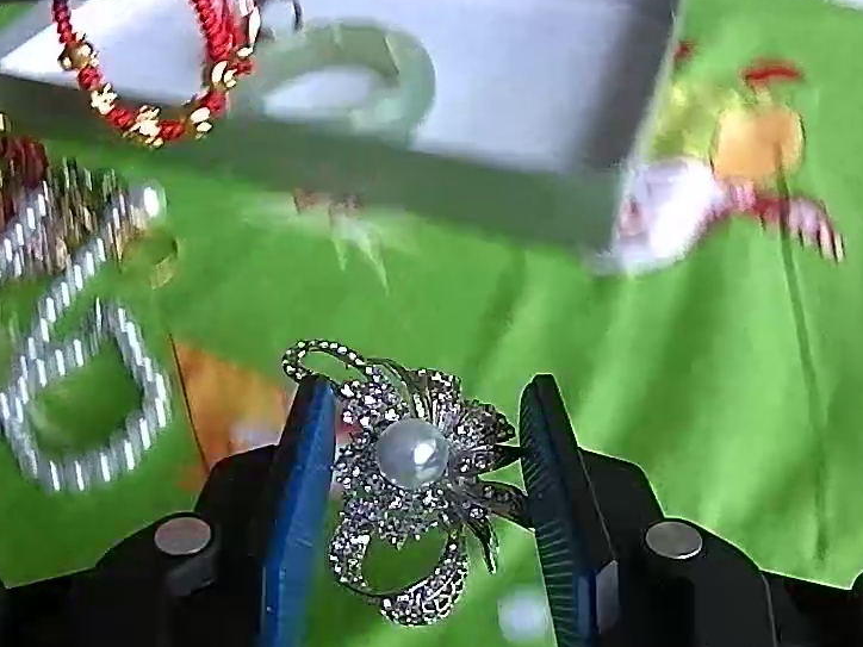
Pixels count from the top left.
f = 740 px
The pearl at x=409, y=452 is staying where it is; to get the grey shallow box at x=541, y=22 there, must it go farther from the camera or closer to it?

closer

For the grey shallow box at x=541, y=22 to end up at the pearl, does it shift right or left?

left

quick one: in the image, would the grey shallow box at x=541, y=22 go down or up to get to the pearl?

down

Is the pearl too wide for the jaws at an opening of 24 millimetres?

No

